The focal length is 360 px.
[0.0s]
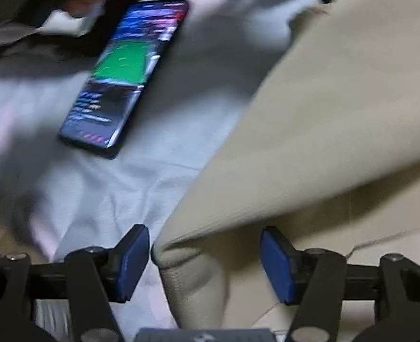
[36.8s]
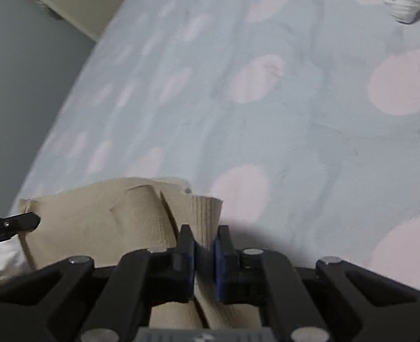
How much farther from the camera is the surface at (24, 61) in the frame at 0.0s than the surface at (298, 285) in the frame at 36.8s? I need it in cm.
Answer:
31.7 centimeters
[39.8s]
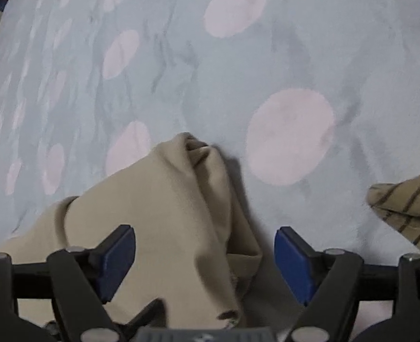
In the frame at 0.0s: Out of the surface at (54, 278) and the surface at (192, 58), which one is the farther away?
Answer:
the surface at (192, 58)
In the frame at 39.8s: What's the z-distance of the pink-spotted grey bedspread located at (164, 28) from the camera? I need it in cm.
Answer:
38.1 centimeters
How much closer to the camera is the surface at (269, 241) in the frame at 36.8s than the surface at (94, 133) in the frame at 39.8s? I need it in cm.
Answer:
14.7 centimeters
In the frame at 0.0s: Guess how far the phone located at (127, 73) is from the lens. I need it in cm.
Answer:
28.1 centimeters
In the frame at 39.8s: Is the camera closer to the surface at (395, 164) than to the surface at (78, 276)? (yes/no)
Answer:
no
